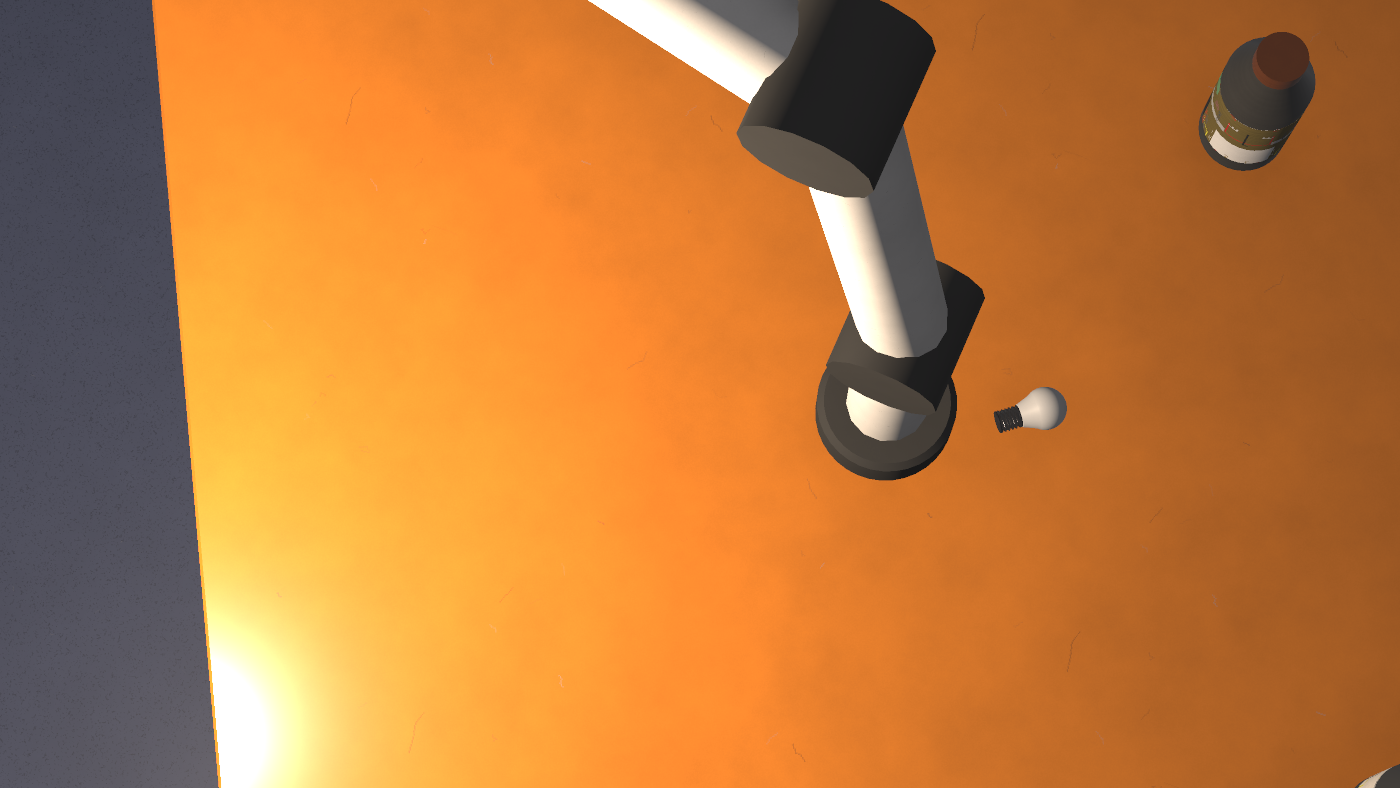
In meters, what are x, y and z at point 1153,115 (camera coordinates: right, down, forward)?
(0.277, -0.170, 1.770)

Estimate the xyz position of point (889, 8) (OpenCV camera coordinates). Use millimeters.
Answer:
(79, -160, 1203)

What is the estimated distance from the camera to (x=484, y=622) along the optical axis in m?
1.701

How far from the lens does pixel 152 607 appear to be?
2.544 m

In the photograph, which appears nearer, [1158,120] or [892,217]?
[892,217]

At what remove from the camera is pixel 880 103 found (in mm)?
1201

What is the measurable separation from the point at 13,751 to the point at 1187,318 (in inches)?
48.47

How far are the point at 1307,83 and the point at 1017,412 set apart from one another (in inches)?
9.96

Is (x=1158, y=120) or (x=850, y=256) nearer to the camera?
(x=850, y=256)

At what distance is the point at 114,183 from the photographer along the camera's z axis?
2632 millimetres

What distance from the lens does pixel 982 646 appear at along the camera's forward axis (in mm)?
1696

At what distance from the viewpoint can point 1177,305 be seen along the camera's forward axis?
174.3 centimetres

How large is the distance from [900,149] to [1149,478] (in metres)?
0.511

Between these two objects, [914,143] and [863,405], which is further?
[914,143]

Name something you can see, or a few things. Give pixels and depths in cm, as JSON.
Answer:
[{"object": "bottle", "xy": [1257, 101], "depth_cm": 166.4}]

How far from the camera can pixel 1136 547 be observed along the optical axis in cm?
170.9

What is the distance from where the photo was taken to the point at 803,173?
123.5 centimetres

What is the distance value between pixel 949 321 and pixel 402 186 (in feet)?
1.343
